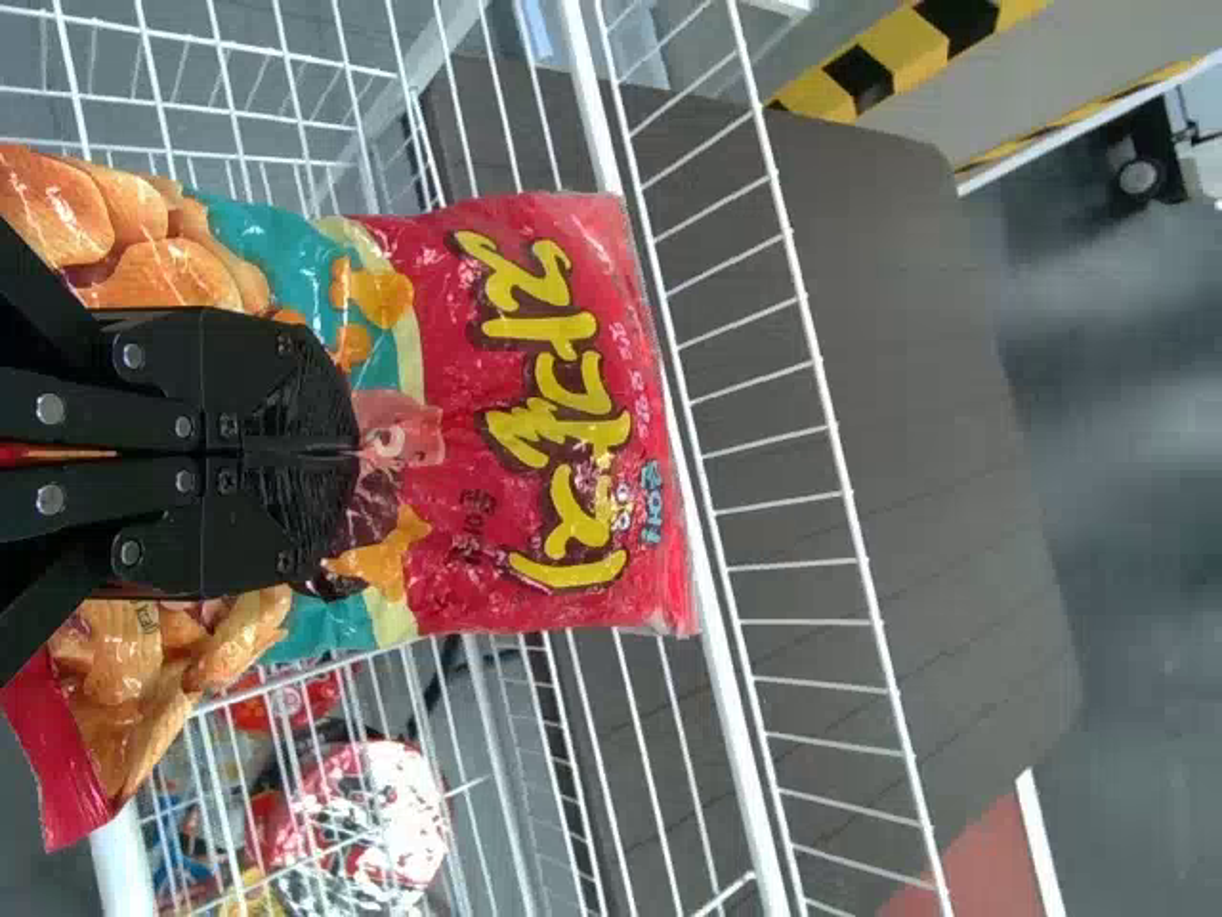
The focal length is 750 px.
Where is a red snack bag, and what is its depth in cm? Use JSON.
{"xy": [548, 507], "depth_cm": 22.6}
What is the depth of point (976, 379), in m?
0.936
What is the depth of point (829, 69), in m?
1.373
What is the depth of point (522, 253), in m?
0.246
